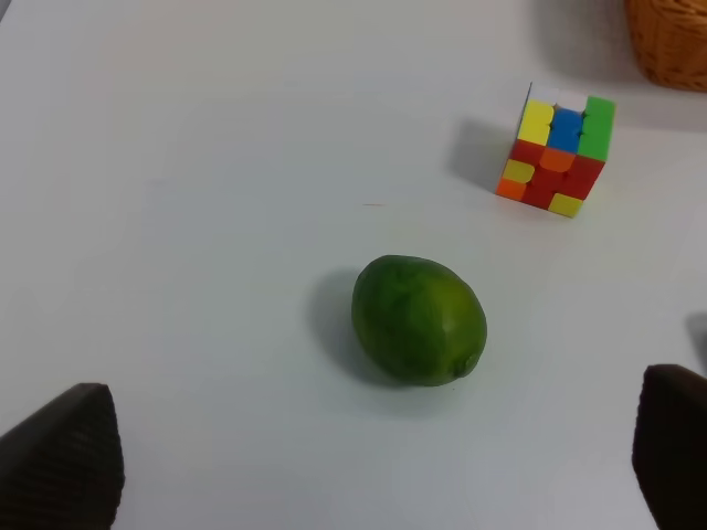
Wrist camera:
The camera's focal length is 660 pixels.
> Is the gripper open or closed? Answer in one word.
Open
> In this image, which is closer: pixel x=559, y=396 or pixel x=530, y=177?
pixel x=559, y=396
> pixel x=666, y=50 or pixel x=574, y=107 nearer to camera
pixel x=574, y=107
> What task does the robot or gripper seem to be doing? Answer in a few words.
Probably reaching to pick up the green object
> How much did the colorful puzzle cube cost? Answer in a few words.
Can't tell from the photo
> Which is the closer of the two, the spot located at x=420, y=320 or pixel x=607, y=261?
the spot located at x=420, y=320
